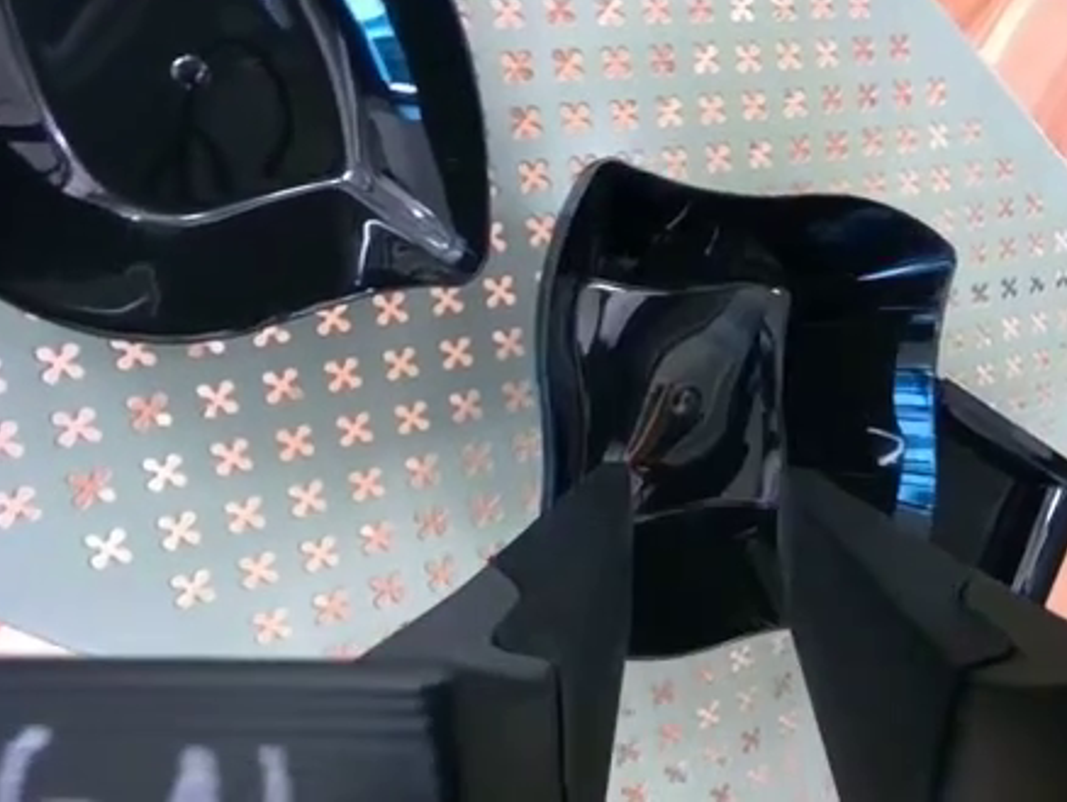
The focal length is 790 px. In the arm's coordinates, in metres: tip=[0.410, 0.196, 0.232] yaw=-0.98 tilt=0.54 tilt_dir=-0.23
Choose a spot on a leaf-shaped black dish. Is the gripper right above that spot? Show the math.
Leaf-shaped black dish: pixel (174, 147)
Going straight down, the gripper lands at: (569, 459)
Offset right in the image ≈ -0.073 m
Offset up in the image ≈ 0.053 m
Image right, in the arm's axes = (cos(yaw), sin(yaw)) = (cos(-0.98), sin(-0.98)) = (0.557, -0.830)
Image up, in the arm's axes = (-sin(yaw), cos(yaw)) = (0.830, 0.557)
Move = offset right * image right + offset up * image up = -0.073 * (0.557, -0.830) + 0.053 * (0.830, 0.557) = (0.003, 0.090) m
Target = tip + move = (0.410, 0.196) + (0.003, 0.090) = (0.413, 0.286) m
Length of the move = sqrt(0.003^2 + 0.090^2) = 0.090 m
Lined up (within 0.02 m)? 0.090 >= 0.02, so no
